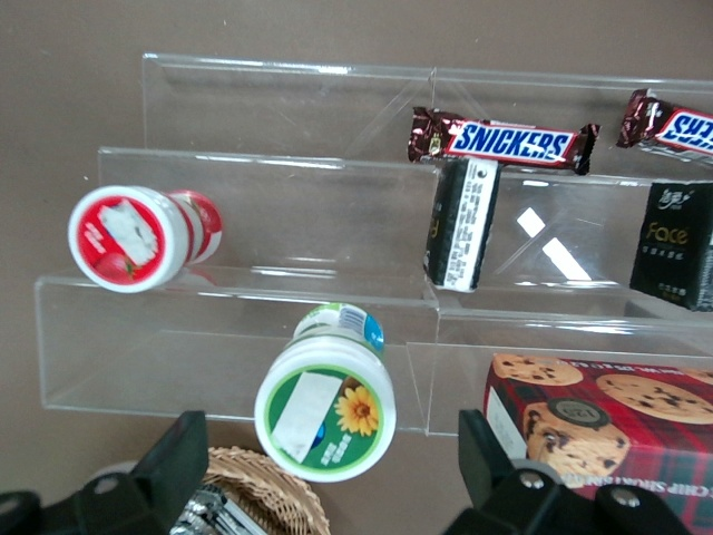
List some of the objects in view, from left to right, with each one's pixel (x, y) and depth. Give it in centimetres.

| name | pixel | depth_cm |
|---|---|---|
| white red lidded container | [124, 239] | 21.5 |
| brown wicker basket | [280, 502] | 41.2 |
| clear acrylic display stand | [313, 190] | 37.9 |
| white green lidded container | [325, 407] | 16.2 |
| Snickers chocolate bar | [436, 134] | 33.0 |
| black box with barcode | [466, 195] | 23.8 |
| red cookie box | [596, 424] | 17.4 |
| Snickers chocolate bar | [655, 125] | 32.1 |
| black box with barcode | [674, 261] | 25.7 |

